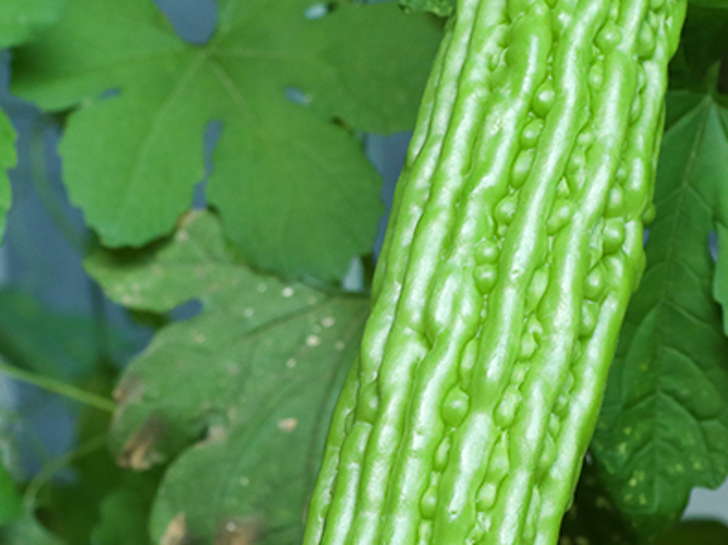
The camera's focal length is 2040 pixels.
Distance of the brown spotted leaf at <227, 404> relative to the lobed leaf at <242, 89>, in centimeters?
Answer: 8.4
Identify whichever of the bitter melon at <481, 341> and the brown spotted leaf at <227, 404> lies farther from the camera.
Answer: brown spotted leaf
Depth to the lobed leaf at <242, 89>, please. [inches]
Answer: 21.0
